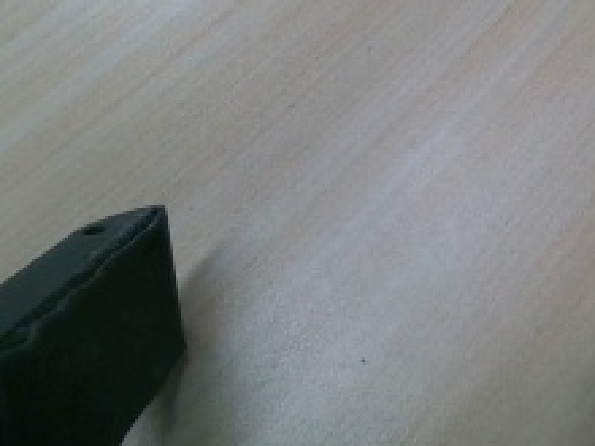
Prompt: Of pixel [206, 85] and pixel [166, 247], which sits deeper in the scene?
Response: pixel [206, 85]

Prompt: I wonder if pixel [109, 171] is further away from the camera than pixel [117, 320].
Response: yes

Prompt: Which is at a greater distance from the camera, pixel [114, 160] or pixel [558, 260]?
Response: pixel [114, 160]

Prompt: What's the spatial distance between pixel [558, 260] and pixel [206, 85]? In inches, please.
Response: approximately 3.1 inches

